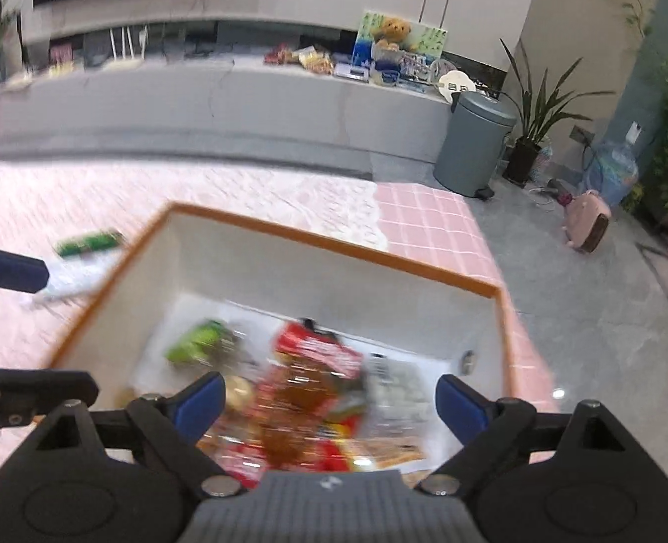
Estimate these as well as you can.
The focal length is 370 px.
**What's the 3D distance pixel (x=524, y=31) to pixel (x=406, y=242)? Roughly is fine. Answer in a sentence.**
As the crow flies, pixel (x=524, y=31) to pixel (x=406, y=242) is 158 centimeters.

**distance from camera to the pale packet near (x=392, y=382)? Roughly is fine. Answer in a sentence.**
The pale packet near (x=392, y=382) lies at roughly 28 centimeters from the camera.

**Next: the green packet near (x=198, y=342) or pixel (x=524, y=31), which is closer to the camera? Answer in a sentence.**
Of the two, the green packet near (x=198, y=342) and pixel (x=524, y=31), the one nearest the camera is the green packet near (x=198, y=342).

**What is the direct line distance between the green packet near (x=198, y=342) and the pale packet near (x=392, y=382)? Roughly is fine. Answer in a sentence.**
The pale packet near (x=392, y=382) lies at a distance from the green packet near (x=198, y=342) of about 16 centimeters.

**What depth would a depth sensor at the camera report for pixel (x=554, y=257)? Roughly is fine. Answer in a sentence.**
The distance between the lens and pixel (x=554, y=257) is 127 centimeters.

